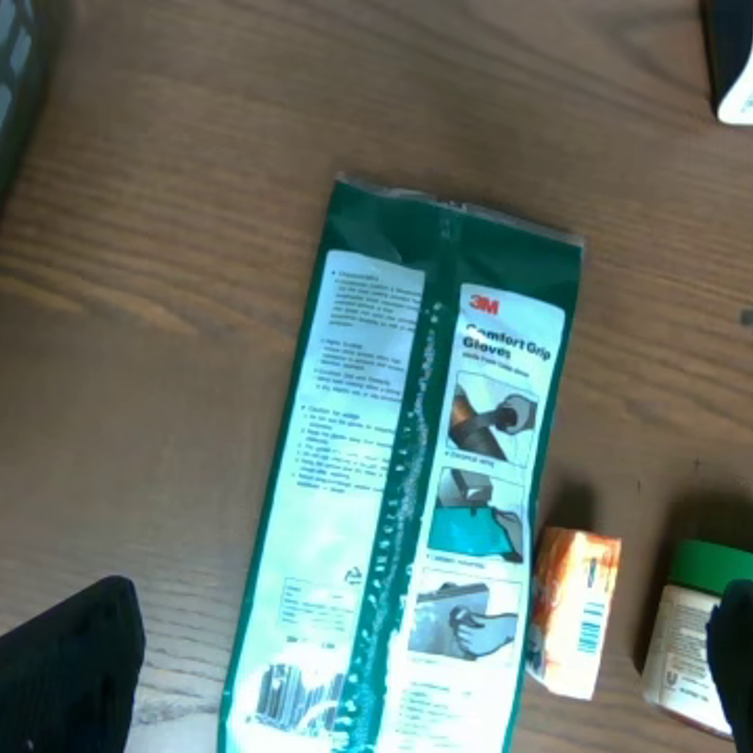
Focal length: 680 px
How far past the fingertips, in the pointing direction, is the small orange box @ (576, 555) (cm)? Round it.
18 cm
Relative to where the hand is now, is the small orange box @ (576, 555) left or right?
right
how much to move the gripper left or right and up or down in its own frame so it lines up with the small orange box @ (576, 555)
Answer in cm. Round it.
right 7 cm, then down 15 cm
